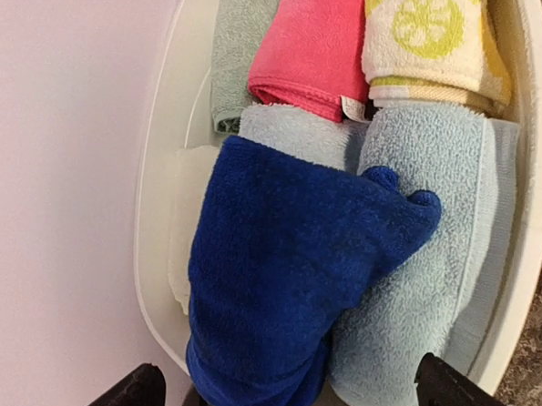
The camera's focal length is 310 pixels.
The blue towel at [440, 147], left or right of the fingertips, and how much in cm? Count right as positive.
6.3

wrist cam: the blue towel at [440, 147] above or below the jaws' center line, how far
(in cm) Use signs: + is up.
6.6

